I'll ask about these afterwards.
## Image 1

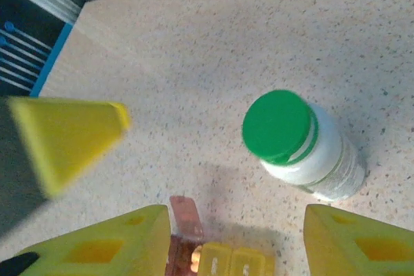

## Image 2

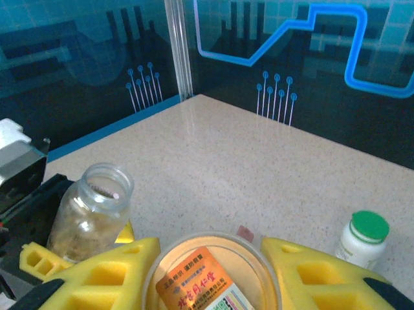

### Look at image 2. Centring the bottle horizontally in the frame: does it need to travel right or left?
right

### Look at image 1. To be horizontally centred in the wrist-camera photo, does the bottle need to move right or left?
left

